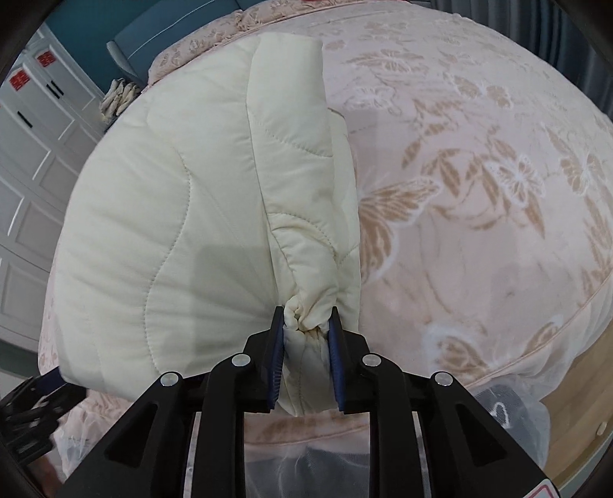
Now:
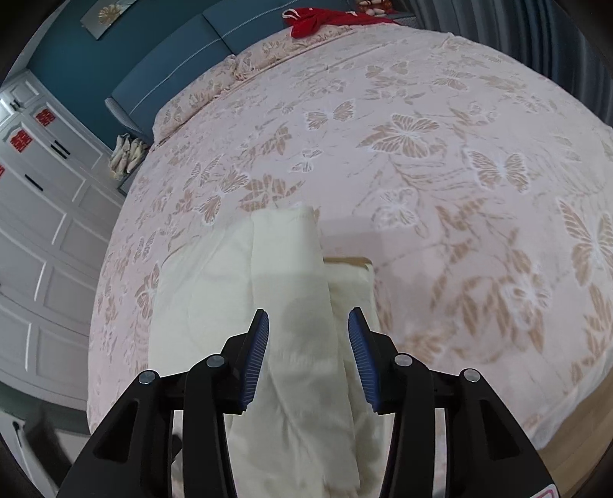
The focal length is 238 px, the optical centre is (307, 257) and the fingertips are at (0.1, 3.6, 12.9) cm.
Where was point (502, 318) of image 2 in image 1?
[490, 186]
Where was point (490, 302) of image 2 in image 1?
[473, 170]
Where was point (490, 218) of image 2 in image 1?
[468, 114]
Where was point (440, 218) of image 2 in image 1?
[415, 105]
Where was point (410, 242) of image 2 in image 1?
[382, 118]
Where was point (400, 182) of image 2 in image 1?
[378, 83]
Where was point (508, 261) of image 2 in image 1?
[490, 144]
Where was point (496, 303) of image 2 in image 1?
[480, 173]
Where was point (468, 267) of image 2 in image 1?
[445, 141]
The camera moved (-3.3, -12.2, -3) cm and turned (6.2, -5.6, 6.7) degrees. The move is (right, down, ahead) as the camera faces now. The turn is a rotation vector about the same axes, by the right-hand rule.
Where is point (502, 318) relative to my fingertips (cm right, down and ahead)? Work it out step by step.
Match in image 1: (490, 186)
Lens distortion: too large to triangulate
Depth ≈ 17.2 cm
Right of the camera ≈ 19.5 cm
Down from the camera ≈ 6.0 cm
Offset = (right, down, depth) - fingertips = (19.5, 6.0, 17.2) - (0.1, 3.6, 12.9) = (19.4, 2.4, 4.3) cm
Between the fingers? no
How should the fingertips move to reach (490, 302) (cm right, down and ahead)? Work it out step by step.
Match in image 1: (473, 170)
Lens distortion: too large to triangulate
Depth ≈ 18.6 cm
Right of the camera ≈ 18.5 cm
Down from the camera ≈ 4.5 cm
Offset = (right, down, depth) - fingertips = (18.5, 4.5, 18.6) - (0.1, 3.6, 12.9) = (18.4, 0.9, 5.7) cm
Between the fingers? no
